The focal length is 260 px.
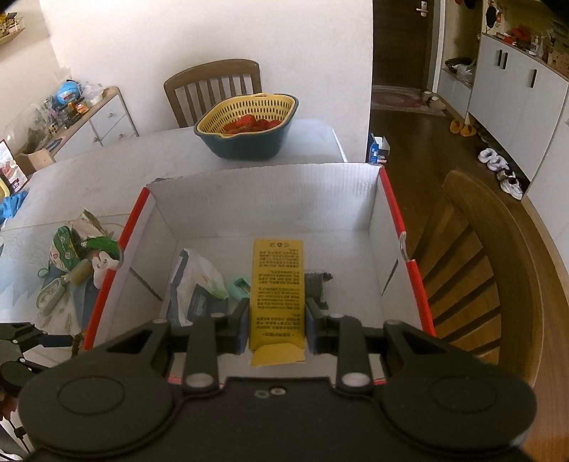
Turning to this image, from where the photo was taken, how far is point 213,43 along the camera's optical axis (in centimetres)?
94.4

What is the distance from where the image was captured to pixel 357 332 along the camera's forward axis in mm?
83

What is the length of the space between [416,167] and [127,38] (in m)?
1.900

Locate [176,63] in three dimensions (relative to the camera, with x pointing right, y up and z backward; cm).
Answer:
(-49.6, 87.5, -100.8)

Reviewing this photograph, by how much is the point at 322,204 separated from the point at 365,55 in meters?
1.109

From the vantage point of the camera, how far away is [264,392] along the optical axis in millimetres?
54

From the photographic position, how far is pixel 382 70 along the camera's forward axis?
7.314 feet

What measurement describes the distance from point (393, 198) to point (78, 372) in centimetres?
26.1

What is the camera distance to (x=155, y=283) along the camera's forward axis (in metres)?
0.304

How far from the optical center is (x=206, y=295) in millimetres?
283

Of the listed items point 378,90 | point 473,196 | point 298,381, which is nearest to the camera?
point 298,381

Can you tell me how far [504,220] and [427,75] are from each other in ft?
9.500

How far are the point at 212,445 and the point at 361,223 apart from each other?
1.094ft

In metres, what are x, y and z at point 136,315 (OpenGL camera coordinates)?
(-0.157, -0.081, -0.255)

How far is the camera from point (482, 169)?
1515mm

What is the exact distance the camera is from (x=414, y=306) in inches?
7.18

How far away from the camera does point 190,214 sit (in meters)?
0.335

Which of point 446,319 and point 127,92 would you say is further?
point 127,92

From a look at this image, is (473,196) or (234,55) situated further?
(234,55)

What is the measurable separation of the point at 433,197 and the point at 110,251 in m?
1.625

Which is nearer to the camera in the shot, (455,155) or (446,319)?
(446,319)

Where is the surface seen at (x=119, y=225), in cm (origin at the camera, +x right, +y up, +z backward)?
(-29.2, 3.1, -42.4)

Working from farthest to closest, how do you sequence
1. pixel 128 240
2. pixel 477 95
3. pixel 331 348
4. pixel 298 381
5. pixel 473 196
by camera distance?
pixel 477 95 > pixel 473 196 > pixel 128 240 > pixel 331 348 > pixel 298 381
